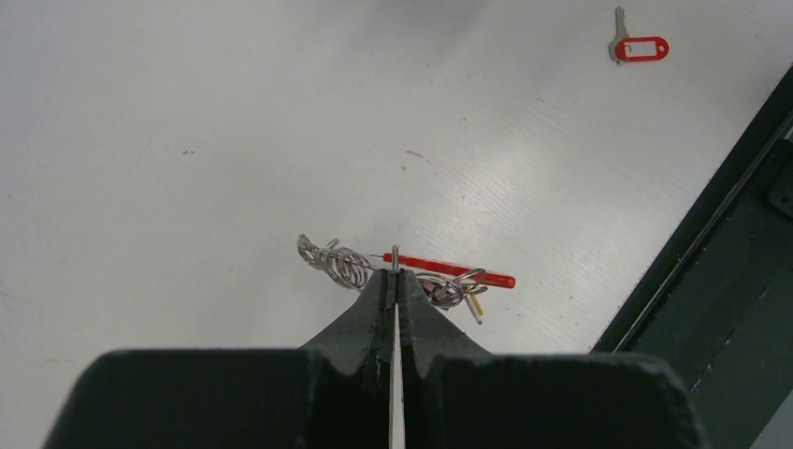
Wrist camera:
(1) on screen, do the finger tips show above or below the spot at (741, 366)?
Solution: above
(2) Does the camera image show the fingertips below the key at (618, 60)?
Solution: yes
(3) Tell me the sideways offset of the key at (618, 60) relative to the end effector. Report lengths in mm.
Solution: 202mm to the right
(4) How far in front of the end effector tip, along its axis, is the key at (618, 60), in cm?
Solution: 27.9cm
